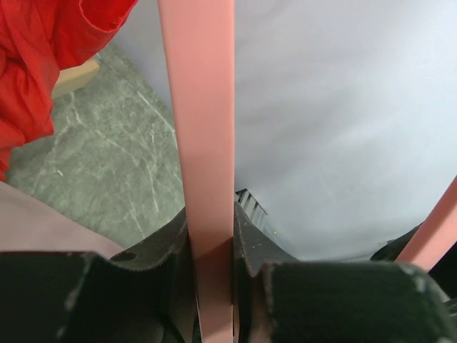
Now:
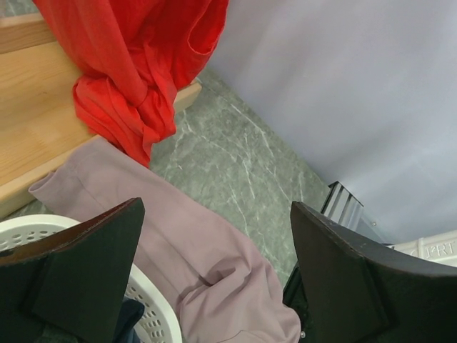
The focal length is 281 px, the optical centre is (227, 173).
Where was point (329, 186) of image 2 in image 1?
[237, 192]
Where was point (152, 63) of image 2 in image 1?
[15, 24]
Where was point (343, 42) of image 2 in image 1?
[273, 48]
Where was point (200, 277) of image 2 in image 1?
hidden
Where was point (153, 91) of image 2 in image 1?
[16, 68]
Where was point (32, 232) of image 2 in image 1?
out of view
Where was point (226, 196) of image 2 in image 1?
[123, 212]
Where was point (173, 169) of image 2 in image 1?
[48, 176]
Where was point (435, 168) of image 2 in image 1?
[335, 187]
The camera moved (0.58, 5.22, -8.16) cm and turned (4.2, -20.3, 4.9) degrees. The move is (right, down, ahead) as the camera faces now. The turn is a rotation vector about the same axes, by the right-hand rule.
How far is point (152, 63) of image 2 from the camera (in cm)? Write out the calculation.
In image 1: (15, 24)
Lens distortion: small
With the camera's turn undone = (15, 24) rotated by (-4.2, 20.3, -4.9) degrees = (138, 83)
Shift in y = 83 - 63 = 20 px
Pixels from centre = 83 - 173 = -90 px
Depth = (focal length × move down - pixels from centre × move ahead) / shift = (281 × 5.22 - (-90) × (-8.16)) / 20 = (1466.82 - 734.4) / 20 = 732.42 / 20 = 36.6 cm
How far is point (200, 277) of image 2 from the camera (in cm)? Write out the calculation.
In image 1: hidden, so can't triangulate
Depth by eye ≈ 42.0 cm
